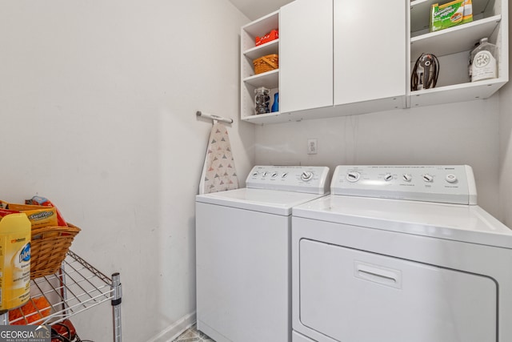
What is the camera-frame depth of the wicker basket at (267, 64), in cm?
180.9
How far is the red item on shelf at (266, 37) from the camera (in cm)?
179.5
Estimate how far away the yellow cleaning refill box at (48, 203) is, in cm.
85.2
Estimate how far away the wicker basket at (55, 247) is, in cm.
69.7
